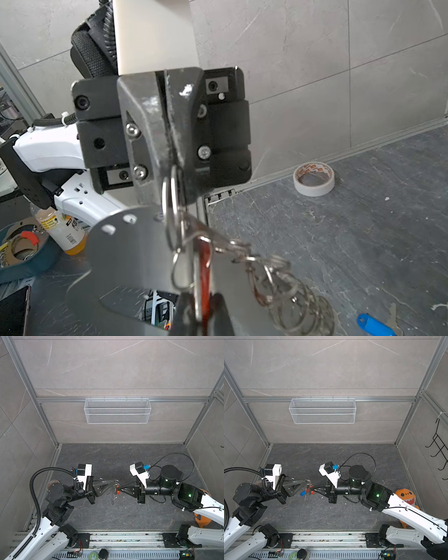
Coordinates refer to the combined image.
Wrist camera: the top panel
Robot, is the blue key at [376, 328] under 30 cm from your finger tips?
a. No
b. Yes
a.
